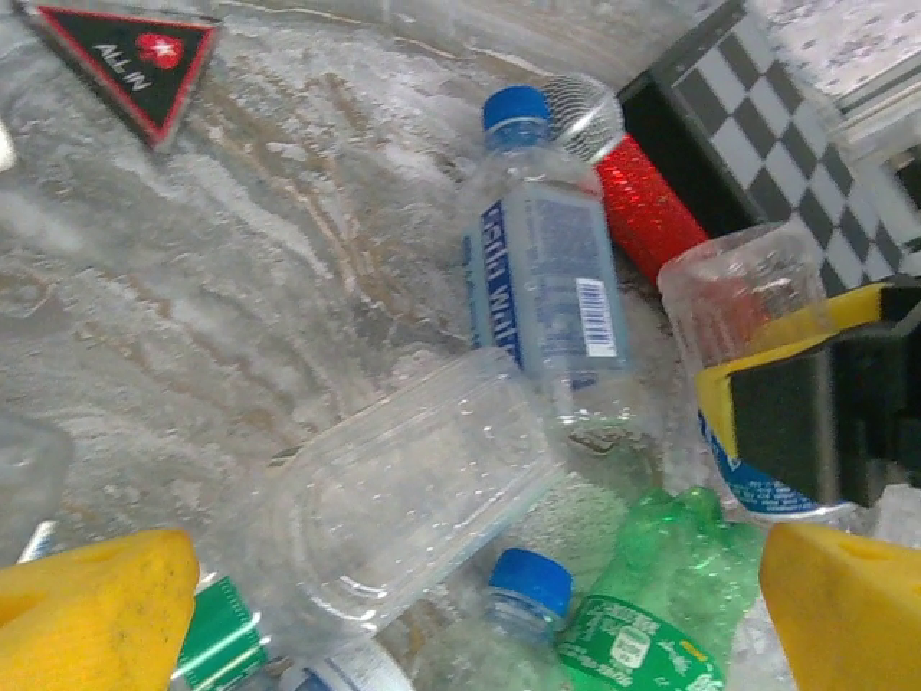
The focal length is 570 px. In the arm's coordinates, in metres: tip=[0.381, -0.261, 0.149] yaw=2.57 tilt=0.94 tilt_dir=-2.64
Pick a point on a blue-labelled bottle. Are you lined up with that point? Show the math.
Blue-labelled bottle: at (554, 281)
Going straight down, the gripper lands at: (325, 555)
Gap right in the picture ~ 0.082 m
Gap up in the picture ~ 0.100 m
Picture right, in the arm's axes = (cos(yaw), sin(yaw)) = (cos(2.57), sin(2.57)) = (-0.841, 0.541)
Picture up, in the arm's axes = (-sin(yaw), cos(yaw)) = (-0.541, -0.841)
Move = gap right * picture right + gap up * picture up = 0.082 * (-0.841, 0.541) + 0.100 * (-0.541, -0.841) = (-0.123, -0.040) m
Target = tip + move = (0.381, -0.261) + (-0.123, -0.040) = (0.258, -0.301) m
Length of the move = sqrt((-0.123)**2 + (-0.040)**2) = 0.129 m
Lined up (within 0.02 m)? 0.129 >= 0.02, so no
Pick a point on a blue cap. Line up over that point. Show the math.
Blue cap: at (530, 580)
Going straight down, the gripper lands at: (325, 555)
Gap right in the picture ~ 0.083 m
Gap up in the picture ~ -0.009 m
Picture right, in the arm's axes = (cos(yaw), sin(yaw)) = (cos(2.57), sin(2.57)) = (-0.841, 0.541)
Picture up, in the arm's axes = (-sin(yaw), cos(yaw)) = (-0.541, -0.841)
Move = gap right * picture right + gap up * picture up = 0.083 * (-0.841, 0.541) + (-0.009) * (-0.541, -0.841) = (-0.065, 0.052) m
Target = tip + move = (0.381, -0.261) + (-0.065, 0.052) = (0.316, -0.209) m
Length of the move = sqrt((-0.065)**2 + 0.052**2) = 0.083 m
Already lined up (within 0.02 m)? 0.083 >= 0.02, so no
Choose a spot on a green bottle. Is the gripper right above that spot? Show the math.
Green bottle: at (648, 605)
Going straight down, the gripper lands at: (325, 555)
Gap right in the picture ~ 0.133 m
Gap up in the picture ~ -0.019 m
Picture right, in the arm's axes = (cos(yaw), sin(yaw)) = (cos(2.57), sin(2.57)) = (-0.841, 0.541)
Picture up, in the arm's axes = (-sin(yaw), cos(yaw)) = (-0.541, -0.841)
Move = gap right * picture right + gap up * picture up = 0.133 * (-0.841, 0.541) + (-0.019) * (-0.541, -0.841) = (-0.102, 0.088) m
Target = tip + move = (0.381, -0.261) + (-0.102, 0.088) = (0.279, -0.173) m
Length of the move = sqrt((-0.102)**2 + 0.088**2) = 0.135 m
Lined up (within 0.02 m)? 0.135 >= 0.02, so no
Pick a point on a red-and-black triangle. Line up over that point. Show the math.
Red-and-black triangle: at (130, 51)
Going straight down, the gripper lands at: (325, 555)
Gap right in the picture ~ -0.076 m
Gap up in the picture ~ 0.175 m
Picture right, in the arm's axes = (cos(yaw), sin(yaw)) = (cos(2.57), sin(2.57)) = (-0.841, 0.541)
Picture up, in the arm's axes = (-sin(yaw), cos(yaw)) = (-0.541, -0.841)
Move = gap right * picture right + gap up * picture up = -0.076 * (-0.841, 0.541) + 0.175 * (-0.541, -0.841) = (-0.031, -0.188) m
Target = tip + move = (0.381, -0.261) + (-0.031, -0.188) = (0.350, -0.449) m
Length of the move = sqrt((-0.031)**2 + (-0.188)**2) = 0.191 m
Already lined up (within 0.02 m)? 0.191 >= 0.02, so no
